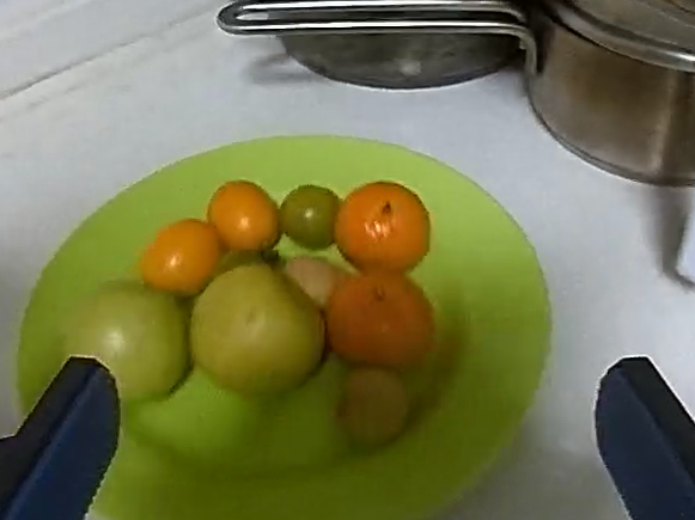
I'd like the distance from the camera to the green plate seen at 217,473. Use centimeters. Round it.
25 cm.
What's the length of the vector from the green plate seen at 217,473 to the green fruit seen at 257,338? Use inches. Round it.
2 in.
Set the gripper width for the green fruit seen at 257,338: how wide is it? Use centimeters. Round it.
5 cm.
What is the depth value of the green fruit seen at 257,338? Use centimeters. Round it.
25 cm.
